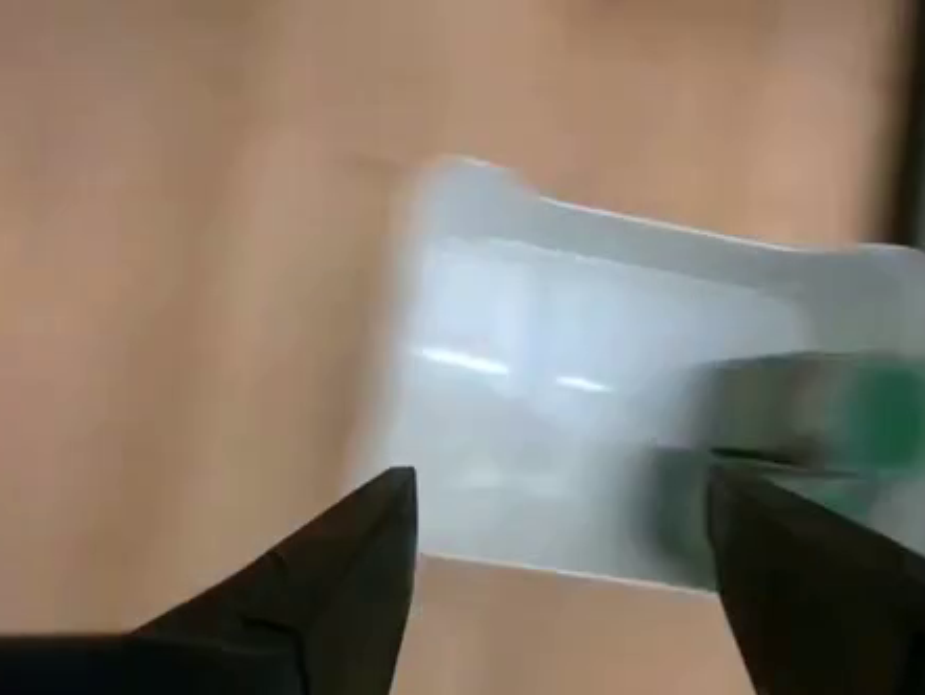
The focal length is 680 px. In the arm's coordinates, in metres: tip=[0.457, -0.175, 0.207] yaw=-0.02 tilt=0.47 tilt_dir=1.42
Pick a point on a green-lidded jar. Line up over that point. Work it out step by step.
Green-lidded jar: pixel (825, 428)
Going straight down, the gripper lands at: (491, 464)
Error right in the image ≈ 0.107 m
Error up in the image ≈ 0.015 m
Image right, in the arm's axes = (cos(yaw), sin(yaw)) = (cos(-0.02), sin(-0.02)) = (1.000, -0.020)
Image up, in the arm's axes = (-sin(yaw), cos(yaw)) = (0.020, 1.000)
Move = error right × image right + error up × image up = 0.107 × (1.000, -0.020) + 0.015 × (0.020, 1.000) = (0.107, 0.013) m
Target = tip + move = (0.457, -0.175) + (0.107, 0.013) = (0.564, -0.162) m
Length of the move = √(0.107² + 0.013²) = 0.108 m
Lined up before the move (within 0.02 m)? 0.108 ≥ 0.02, so no
